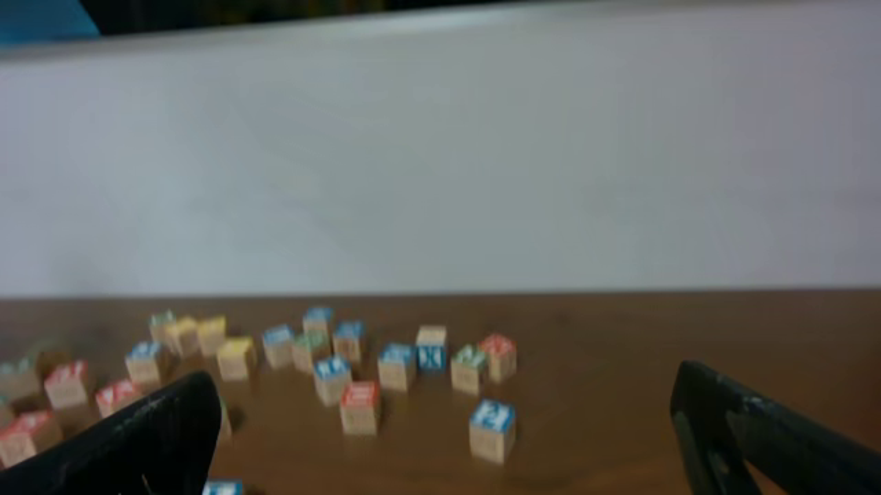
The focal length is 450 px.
[request] What is the remaining forward travel for the fingers to reach the cropped cube near (399,356)? No need to be exact. Say it as you would aloud.
[reply] Two hundred ninety-two millimetres.
[request] Say whether the cropped cube near (399,356) is left of the gripper. True or false?
[reply] True.
